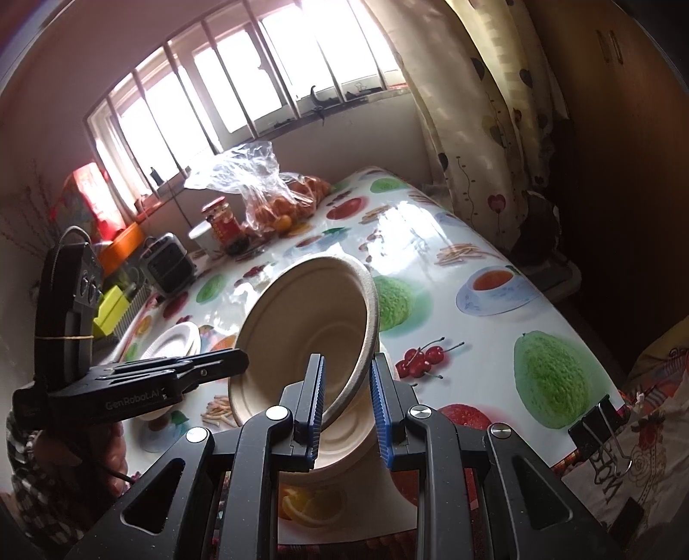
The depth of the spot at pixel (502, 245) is 511 mm.
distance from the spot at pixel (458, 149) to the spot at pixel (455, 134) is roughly 34 mm
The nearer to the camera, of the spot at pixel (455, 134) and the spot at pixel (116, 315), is the spot at pixel (455, 134).
